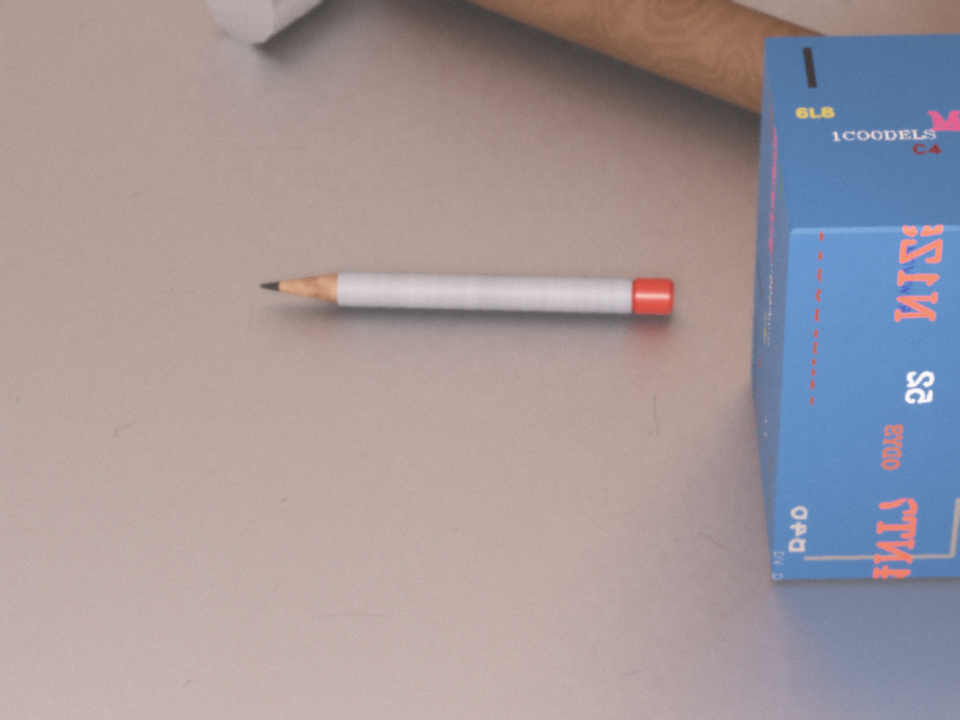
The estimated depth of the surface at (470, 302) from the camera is 67.1 cm.
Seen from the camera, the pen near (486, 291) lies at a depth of 67.0 cm.
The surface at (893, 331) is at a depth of 55.6 cm.
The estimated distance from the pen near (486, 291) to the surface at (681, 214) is 6.3 cm.
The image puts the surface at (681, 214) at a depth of 70.3 cm.
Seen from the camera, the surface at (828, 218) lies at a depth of 54.3 cm.
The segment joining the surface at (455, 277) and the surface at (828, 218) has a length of 14.8 cm.
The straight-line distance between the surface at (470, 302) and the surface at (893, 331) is 14.3 cm.
